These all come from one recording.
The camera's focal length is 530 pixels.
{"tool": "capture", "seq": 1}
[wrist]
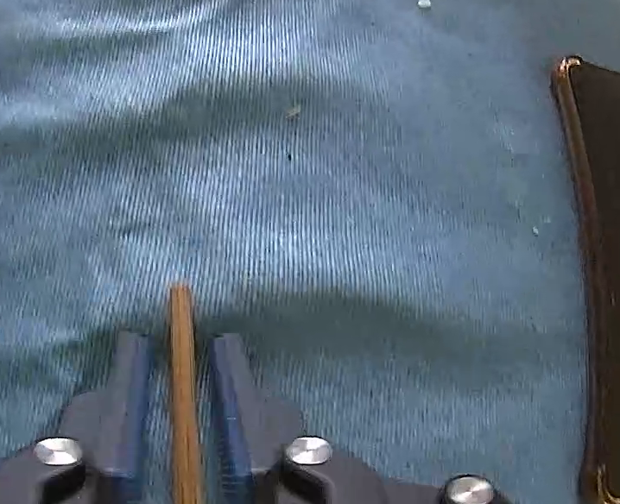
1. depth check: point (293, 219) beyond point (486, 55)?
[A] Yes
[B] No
B
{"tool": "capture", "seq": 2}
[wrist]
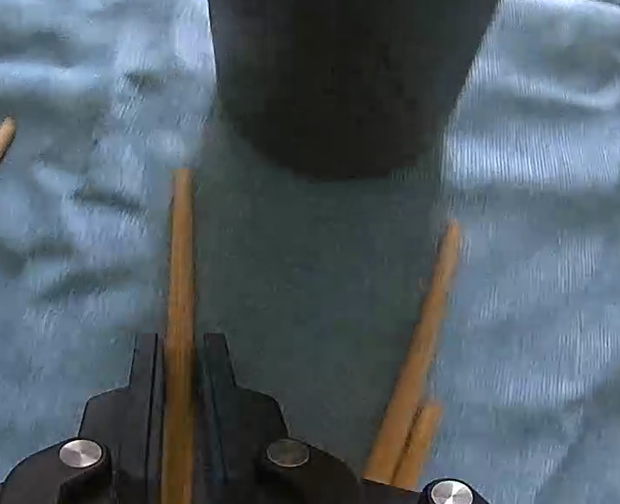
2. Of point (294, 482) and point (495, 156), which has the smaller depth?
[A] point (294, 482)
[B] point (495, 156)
A
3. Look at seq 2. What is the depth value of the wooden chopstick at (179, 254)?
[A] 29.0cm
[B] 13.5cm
B
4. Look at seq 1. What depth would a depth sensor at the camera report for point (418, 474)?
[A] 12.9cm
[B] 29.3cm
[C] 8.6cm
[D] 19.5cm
A
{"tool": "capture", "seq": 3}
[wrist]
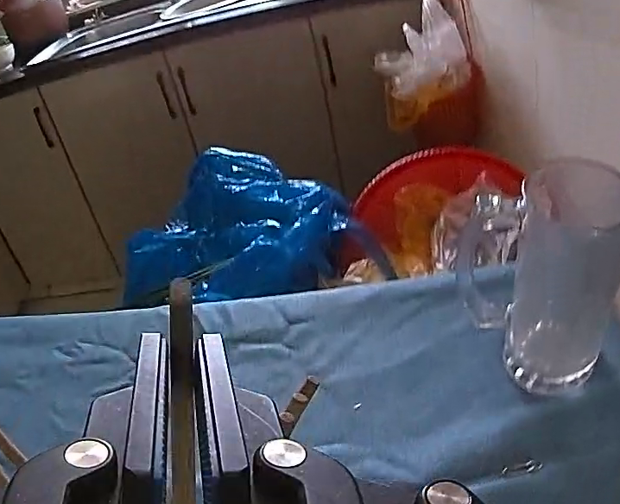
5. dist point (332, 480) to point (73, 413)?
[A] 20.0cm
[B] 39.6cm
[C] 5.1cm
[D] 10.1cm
B
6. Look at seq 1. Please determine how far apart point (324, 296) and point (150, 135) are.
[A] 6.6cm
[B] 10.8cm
A
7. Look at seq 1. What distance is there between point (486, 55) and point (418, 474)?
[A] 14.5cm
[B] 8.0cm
A
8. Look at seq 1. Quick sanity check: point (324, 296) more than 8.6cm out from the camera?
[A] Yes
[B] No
A
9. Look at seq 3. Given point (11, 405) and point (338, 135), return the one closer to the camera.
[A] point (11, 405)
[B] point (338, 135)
A
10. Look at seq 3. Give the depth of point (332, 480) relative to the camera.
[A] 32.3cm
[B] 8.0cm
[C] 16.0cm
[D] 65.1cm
B
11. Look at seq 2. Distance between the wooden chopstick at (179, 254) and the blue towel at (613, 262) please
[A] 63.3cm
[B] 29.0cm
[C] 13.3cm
C
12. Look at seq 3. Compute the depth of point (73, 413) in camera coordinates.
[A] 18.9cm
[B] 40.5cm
B
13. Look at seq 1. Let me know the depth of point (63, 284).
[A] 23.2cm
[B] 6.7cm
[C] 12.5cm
C
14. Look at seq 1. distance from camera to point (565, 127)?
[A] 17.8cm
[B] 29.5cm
A
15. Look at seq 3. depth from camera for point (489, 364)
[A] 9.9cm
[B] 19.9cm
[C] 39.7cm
C
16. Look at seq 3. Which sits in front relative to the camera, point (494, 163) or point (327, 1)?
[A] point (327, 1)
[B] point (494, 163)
B
